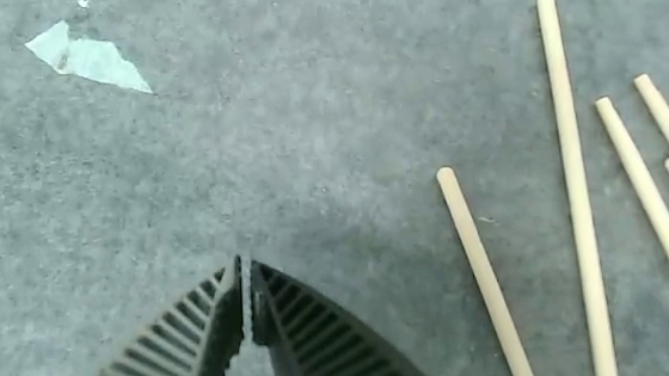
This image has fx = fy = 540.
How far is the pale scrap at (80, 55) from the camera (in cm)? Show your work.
True size: about 3.8 cm
Opposite edges: (37, 35), (151, 88)
Size in pixels = sqrt((151 - 37)^2 + (88 - 35)^2) = 126 px
Distance from the camera = focal length * true size / size in pixels = 540 * 3.8 / 126 = 16.3 cm
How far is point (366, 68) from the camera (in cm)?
16.7
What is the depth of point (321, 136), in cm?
16.3
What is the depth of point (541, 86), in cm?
16.8
